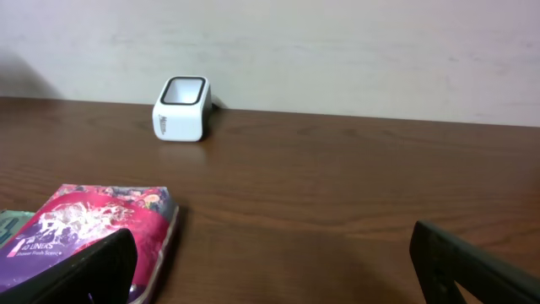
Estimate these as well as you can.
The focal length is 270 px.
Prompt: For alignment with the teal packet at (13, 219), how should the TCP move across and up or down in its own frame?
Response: left 26.3 cm, down 11.0 cm

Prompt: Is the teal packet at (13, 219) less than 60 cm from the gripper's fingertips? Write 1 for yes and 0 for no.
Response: 1

